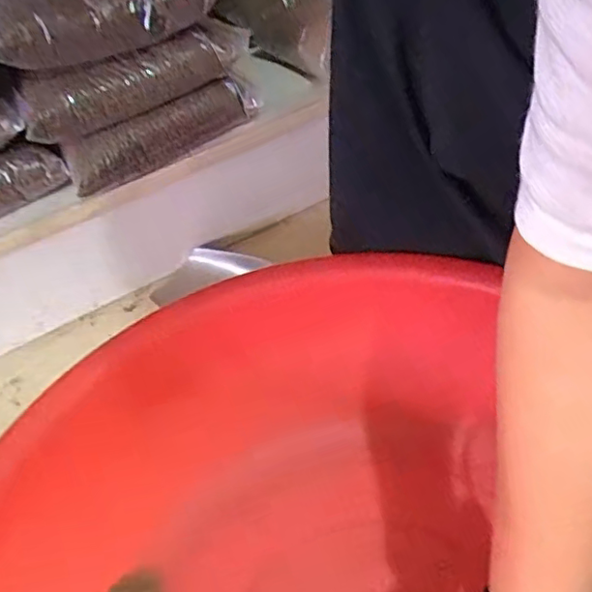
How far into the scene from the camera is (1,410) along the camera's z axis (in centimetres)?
63.0

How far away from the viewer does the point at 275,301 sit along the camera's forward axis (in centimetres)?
45.9

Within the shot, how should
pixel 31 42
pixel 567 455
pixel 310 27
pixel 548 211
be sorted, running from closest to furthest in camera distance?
pixel 548 211
pixel 567 455
pixel 31 42
pixel 310 27

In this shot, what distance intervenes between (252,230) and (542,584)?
0.54 m

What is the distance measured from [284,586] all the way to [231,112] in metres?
0.45

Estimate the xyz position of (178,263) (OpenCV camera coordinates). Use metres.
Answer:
(-0.141, -0.039, 0.723)

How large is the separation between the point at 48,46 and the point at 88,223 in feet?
0.56

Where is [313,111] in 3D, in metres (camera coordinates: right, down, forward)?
(0.020, -0.203, 0.666)

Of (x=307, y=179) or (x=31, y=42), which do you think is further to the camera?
(x=307, y=179)

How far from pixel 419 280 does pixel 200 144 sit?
290 millimetres

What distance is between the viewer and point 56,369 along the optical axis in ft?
2.18

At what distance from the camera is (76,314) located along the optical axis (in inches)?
27.02

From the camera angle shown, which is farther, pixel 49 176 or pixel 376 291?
pixel 49 176

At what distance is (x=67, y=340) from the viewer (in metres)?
0.68

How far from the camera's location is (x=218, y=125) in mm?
629

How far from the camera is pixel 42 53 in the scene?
538mm

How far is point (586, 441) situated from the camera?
28.2 centimetres

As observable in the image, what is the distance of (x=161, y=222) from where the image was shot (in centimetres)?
67.2

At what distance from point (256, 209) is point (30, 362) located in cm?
31.0

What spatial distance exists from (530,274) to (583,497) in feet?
0.36

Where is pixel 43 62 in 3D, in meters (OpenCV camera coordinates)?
(-0.229, -0.212, 0.547)

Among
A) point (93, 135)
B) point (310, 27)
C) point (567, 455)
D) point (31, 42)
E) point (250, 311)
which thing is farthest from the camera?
point (310, 27)
